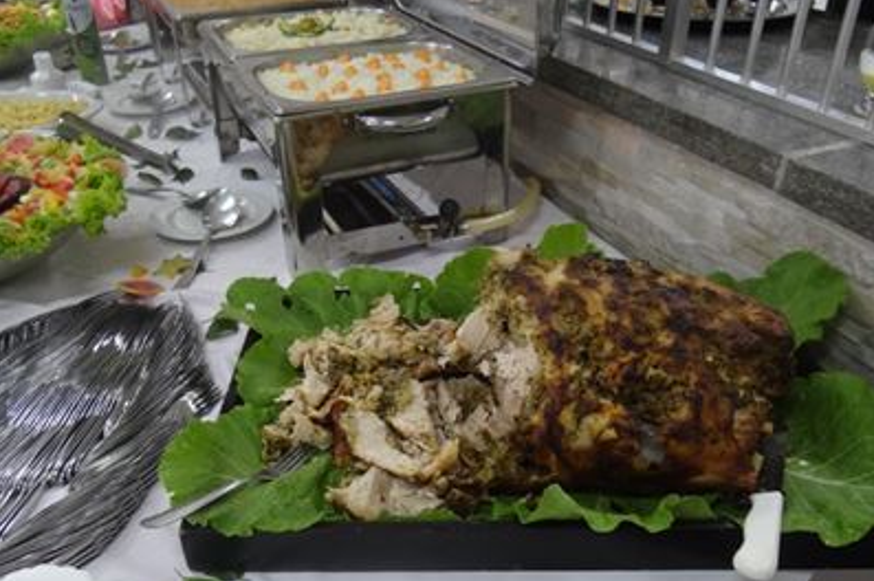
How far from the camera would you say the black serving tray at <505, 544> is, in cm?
It's about 98.1 cm away.
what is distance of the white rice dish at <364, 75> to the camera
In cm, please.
Maybe 154.9 cm.
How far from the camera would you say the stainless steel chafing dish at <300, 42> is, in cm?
182.2 cm, roughly.
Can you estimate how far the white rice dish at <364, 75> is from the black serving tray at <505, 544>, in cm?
Best guess: 79.9 cm.
